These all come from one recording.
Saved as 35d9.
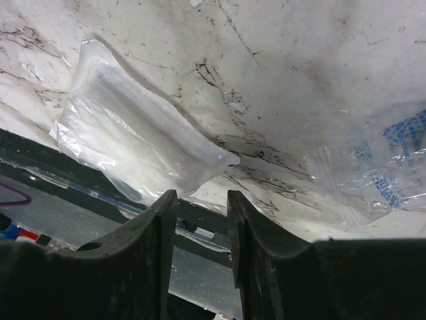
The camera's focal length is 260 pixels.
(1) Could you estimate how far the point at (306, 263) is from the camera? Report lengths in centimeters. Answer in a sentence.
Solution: The depth is 3.7 cm.
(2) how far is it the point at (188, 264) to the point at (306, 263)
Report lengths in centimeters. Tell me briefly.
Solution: Roughly 35.0 cm.
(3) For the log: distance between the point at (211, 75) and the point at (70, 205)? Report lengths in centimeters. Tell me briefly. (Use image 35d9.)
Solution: ~31.6 cm
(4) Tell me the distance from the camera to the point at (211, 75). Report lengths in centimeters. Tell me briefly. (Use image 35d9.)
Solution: Looks like 10.6 cm.
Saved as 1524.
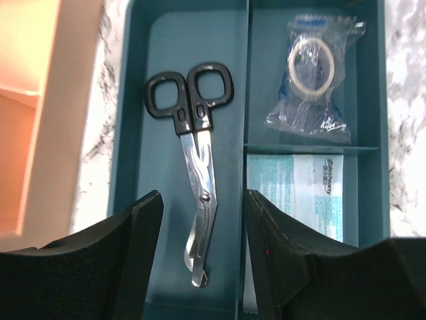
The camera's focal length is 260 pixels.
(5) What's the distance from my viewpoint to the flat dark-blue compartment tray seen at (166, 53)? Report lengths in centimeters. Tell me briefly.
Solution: Looks like 18.8 cm.
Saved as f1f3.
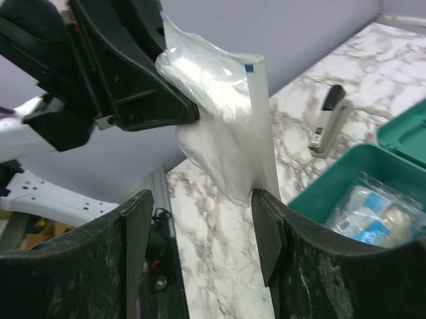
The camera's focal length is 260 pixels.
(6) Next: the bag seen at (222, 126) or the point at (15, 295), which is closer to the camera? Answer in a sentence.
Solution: The point at (15, 295) is in front.
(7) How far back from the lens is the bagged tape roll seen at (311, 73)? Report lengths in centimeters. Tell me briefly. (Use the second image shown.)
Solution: Roughly 16.2 cm from the viewpoint.
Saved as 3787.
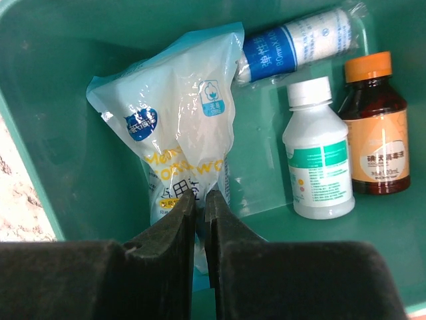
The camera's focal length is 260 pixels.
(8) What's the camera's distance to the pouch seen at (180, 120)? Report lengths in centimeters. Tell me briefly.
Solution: Roughly 12.7 cm from the viewpoint.
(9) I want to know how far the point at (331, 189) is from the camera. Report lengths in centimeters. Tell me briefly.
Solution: Depth: 18.1 cm.
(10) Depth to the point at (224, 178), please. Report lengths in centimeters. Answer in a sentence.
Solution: Its depth is about 14.2 cm.
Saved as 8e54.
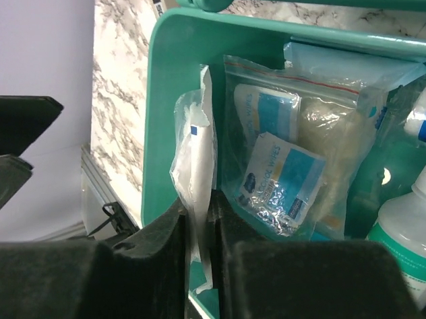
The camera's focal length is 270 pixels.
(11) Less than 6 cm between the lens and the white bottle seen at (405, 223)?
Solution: No.
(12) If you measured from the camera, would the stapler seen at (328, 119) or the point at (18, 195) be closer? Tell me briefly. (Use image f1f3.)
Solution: Looks like the point at (18, 195).
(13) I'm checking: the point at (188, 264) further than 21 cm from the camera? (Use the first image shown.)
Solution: Yes.
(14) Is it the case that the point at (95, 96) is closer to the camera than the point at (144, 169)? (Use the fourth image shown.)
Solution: Yes.
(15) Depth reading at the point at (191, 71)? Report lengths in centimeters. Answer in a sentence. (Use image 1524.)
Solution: The depth is 18.0 cm.
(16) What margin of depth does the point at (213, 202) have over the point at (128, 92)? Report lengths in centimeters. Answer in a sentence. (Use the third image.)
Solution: I'd say 42.7 cm.
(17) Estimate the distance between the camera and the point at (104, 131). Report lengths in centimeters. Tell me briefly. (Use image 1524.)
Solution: 18.8 cm, roughly.
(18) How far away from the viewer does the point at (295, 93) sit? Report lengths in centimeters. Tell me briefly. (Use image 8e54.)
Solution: Roughly 14.5 cm from the viewpoint.
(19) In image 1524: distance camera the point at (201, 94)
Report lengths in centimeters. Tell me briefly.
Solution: Around 18.2 cm.
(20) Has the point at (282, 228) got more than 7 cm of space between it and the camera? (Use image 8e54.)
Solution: Yes.
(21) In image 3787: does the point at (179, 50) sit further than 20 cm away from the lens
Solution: No.
